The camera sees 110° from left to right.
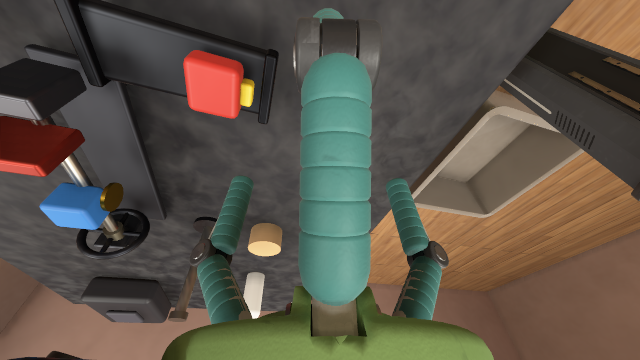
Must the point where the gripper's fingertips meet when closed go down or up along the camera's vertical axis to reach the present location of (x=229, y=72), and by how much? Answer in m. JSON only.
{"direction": "up", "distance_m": 0.091}

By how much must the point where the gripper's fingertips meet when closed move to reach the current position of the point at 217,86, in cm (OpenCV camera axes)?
(-10.9, -8.0, 11.1)

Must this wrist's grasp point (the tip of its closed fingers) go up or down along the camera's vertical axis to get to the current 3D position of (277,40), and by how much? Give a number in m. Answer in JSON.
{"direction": "up", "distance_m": 0.152}

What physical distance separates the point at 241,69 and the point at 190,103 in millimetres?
69

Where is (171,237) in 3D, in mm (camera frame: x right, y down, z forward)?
(-392, 152, 603)

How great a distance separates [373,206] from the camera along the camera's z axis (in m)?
0.54

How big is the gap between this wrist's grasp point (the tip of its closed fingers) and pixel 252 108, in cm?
20.8

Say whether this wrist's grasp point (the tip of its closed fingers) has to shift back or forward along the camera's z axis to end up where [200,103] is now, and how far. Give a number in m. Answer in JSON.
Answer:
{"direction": "forward", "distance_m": 0.124}

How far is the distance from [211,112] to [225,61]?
5.8cm

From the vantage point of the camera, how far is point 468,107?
1.163 feet

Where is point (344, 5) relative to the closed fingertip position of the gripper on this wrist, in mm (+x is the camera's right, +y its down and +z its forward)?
(26, -177, 126)

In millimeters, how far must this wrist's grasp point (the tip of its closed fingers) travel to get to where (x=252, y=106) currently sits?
207

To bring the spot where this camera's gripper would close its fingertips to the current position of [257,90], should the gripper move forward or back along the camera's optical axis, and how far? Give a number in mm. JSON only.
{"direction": "forward", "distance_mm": 154}

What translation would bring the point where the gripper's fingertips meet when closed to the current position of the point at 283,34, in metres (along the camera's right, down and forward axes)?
(-0.045, -0.156, 0.144)

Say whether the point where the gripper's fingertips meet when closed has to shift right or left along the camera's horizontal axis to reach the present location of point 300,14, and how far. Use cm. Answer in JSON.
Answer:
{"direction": "left", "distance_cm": 2.3}

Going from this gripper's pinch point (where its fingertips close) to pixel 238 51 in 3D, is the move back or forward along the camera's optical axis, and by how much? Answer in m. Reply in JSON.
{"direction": "forward", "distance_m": 0.123}

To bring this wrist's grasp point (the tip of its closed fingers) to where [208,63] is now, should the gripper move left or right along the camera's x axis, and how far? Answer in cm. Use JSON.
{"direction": "left", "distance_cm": 11.3}

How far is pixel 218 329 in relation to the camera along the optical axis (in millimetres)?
40

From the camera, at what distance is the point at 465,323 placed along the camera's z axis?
3157 millimetres

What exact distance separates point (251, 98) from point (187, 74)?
2.58 inches
